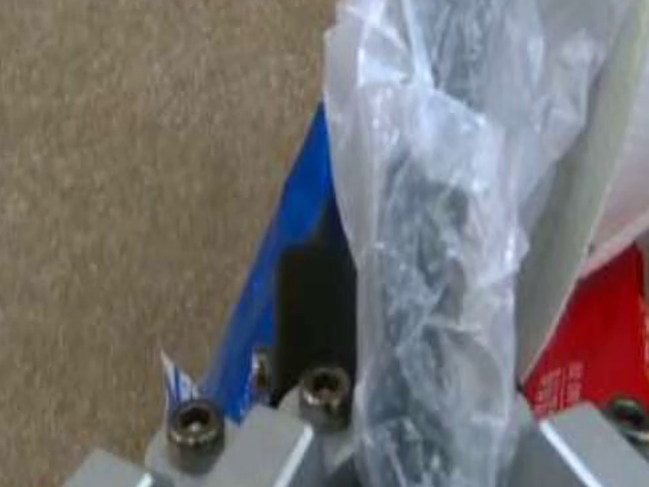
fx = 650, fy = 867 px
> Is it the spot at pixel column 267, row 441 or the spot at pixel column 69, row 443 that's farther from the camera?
the spot at pixel column 69, row 443
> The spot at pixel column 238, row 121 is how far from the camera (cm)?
41.6 centimeters
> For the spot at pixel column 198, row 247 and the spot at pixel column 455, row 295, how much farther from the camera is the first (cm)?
29.7 centimeters
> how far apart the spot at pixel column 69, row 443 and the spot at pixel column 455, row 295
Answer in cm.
31.0 centimeters
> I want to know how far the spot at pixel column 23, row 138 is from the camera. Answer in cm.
39.0 centimeters
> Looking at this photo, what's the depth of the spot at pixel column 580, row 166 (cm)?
12.1 centimeters
